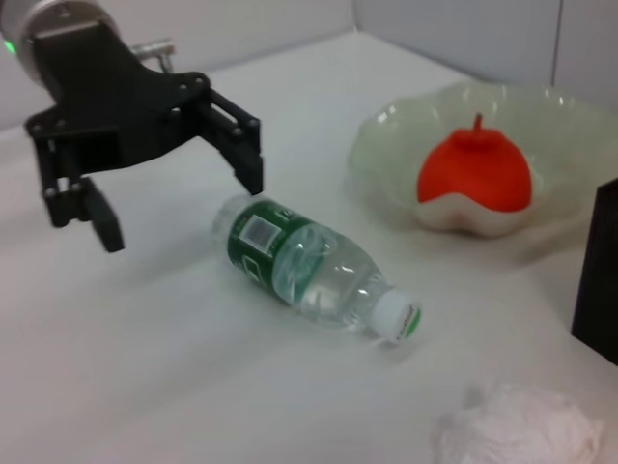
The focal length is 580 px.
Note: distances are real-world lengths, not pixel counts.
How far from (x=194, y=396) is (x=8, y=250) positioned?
0.919ft

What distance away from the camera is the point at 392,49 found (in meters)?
0.843

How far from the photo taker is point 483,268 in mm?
438

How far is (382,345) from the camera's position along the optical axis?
0.390m

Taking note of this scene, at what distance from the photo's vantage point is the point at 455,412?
0.341 m

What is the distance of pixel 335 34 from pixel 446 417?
0.726 m

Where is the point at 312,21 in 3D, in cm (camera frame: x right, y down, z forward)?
(-0.5, -32.4, 90.2)

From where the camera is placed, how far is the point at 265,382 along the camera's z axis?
37.7 cm

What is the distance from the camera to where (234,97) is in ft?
2.552

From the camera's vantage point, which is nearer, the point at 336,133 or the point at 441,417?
the point at 441,417

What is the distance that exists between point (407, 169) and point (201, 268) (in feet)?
0.695

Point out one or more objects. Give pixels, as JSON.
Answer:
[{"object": "water bottle", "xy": [311, 275]}]

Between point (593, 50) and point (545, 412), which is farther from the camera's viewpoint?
point (593, 50)

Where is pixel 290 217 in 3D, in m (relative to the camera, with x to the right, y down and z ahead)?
(-0.018, -0.011, 0.418)

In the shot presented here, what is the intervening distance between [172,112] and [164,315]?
19.0 centimetres

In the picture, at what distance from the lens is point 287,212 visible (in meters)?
0.427

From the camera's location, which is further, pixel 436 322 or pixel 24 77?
pixel 24 77

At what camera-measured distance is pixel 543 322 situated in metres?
0.388
